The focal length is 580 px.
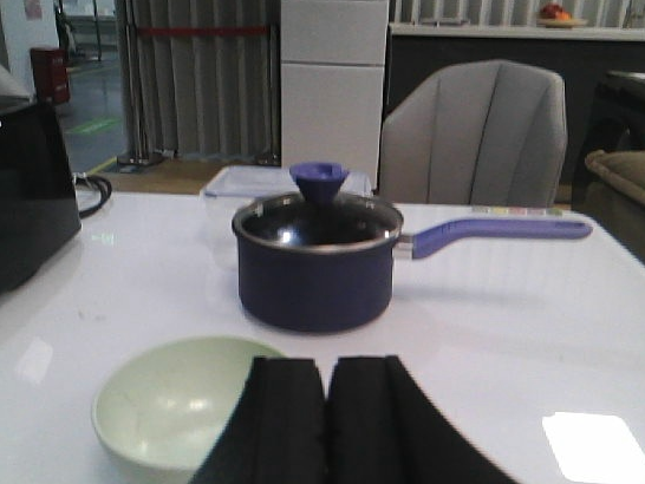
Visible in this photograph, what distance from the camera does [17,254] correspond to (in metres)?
0.61

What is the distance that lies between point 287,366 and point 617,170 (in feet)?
5.60

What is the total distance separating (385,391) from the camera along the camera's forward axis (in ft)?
0.34

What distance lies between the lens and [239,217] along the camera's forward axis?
588mm

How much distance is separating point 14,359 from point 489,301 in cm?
47.0

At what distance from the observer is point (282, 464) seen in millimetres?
82

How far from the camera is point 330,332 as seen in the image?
0.56 m

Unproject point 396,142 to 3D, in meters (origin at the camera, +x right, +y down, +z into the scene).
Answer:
(0.199, -0.269, 1.571)

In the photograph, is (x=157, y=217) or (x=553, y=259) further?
(x=157, y=217)

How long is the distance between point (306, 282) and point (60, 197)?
35.3 centimetres

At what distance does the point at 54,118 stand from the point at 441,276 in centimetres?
49.1

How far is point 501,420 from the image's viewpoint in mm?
450

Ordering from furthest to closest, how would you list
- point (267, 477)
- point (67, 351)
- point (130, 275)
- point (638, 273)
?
1. point (638, 273)
2. point (130, 275)
3. point (67, 351)
4. point (267, 477)

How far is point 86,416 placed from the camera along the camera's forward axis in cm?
44.3

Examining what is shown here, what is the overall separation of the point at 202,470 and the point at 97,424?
0.30 m

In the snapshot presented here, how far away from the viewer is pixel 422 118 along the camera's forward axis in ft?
5.25

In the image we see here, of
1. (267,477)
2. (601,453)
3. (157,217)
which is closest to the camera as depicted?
(267,477)

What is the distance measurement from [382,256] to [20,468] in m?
0.34

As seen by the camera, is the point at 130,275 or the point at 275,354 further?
the point at 130,275

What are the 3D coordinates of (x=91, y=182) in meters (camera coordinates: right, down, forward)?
(-0.371, -0.096, 0.935)

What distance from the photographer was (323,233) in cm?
54.6

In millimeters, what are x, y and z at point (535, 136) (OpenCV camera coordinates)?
(526, -261, 1452)
